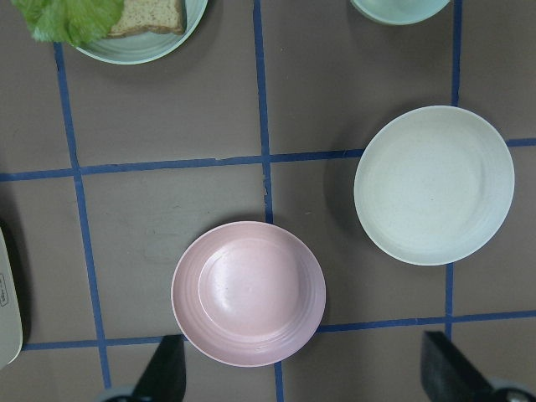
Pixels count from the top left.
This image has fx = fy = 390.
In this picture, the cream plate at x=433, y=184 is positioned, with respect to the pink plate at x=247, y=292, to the right.
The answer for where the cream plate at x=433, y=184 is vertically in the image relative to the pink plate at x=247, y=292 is up.
